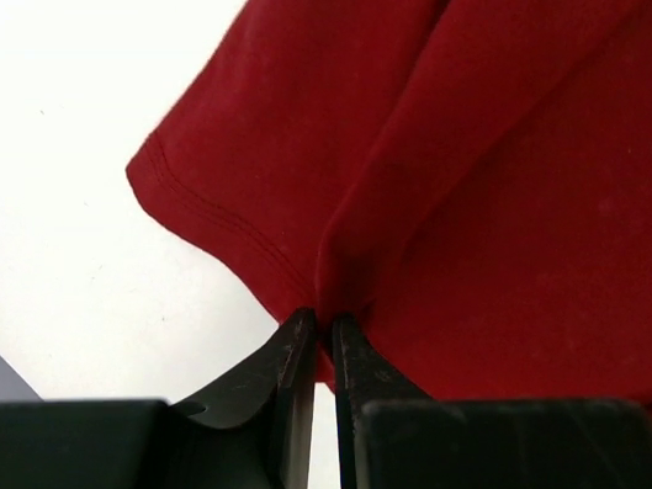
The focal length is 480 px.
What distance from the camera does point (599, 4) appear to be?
108 millimetres

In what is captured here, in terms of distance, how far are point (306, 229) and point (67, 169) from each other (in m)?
0.120

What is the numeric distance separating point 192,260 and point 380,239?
0.306ft

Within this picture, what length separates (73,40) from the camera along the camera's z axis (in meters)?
0.181

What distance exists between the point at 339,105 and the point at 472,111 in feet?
0.128

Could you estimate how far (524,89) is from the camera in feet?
0.397

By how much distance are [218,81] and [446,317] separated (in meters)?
0.105

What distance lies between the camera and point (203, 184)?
0.548 ft

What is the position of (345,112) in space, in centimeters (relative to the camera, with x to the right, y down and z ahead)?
(0.6, -3.9, 14.3)

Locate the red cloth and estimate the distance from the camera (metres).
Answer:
(464, 145), 0.131 metres

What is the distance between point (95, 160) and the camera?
20.4cm

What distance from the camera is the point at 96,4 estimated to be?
6.71 inches

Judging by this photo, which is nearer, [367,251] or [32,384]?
[367,251]

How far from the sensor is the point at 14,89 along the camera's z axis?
205 mm

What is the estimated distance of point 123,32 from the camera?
0.171 m

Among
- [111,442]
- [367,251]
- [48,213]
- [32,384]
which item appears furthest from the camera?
[32,384]

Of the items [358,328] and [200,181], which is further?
[200,181]

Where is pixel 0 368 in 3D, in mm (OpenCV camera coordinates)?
(-214, 82, 320)
